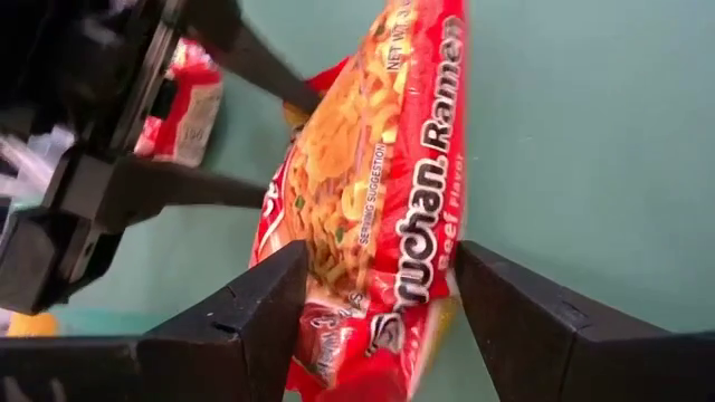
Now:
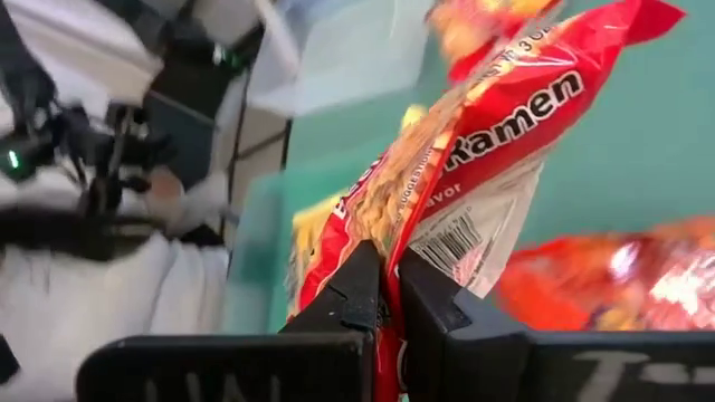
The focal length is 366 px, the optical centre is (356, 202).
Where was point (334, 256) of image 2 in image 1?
moved
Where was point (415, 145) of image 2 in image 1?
moved
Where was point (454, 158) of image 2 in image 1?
moved
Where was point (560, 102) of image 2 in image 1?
moved
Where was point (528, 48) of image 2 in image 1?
moved
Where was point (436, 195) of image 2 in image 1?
moved
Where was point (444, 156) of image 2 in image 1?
moved
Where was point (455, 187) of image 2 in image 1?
moved
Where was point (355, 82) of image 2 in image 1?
hidden
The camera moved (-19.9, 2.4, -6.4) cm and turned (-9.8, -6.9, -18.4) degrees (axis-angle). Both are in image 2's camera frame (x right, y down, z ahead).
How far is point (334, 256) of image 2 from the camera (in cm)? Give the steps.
Same point in image 1: it moved, so can't triangulate
Depth by eye ≈ 12.0 cm
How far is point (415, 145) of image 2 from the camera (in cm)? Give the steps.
Same point in image 1: it moved, so can't triangulate
Depth by eye ≈ 10.4 cm
